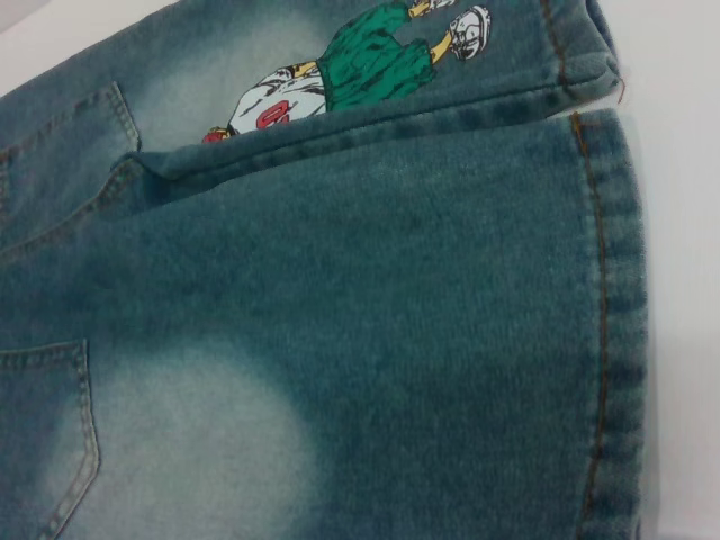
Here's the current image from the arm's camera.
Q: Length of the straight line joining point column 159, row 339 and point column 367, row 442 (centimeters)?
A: 10.3 cm.
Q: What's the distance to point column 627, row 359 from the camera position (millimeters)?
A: 178 mm.
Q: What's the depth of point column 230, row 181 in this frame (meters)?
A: 0.266 m.
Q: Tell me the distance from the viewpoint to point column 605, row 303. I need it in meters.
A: 0.184 m.
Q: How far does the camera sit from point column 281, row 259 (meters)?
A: 0.243 m.
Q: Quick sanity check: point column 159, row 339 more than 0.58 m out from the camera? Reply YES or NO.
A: NO.
